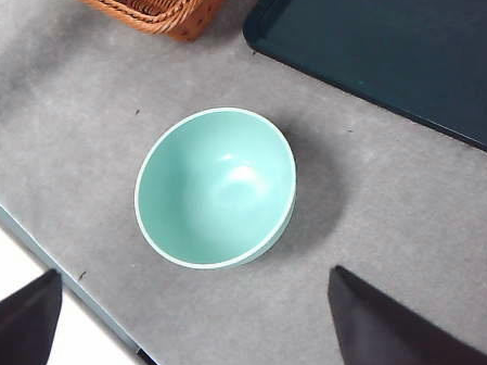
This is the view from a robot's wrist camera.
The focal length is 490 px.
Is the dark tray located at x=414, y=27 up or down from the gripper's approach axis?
up
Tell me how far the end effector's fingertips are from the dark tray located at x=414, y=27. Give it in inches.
13.4 inches
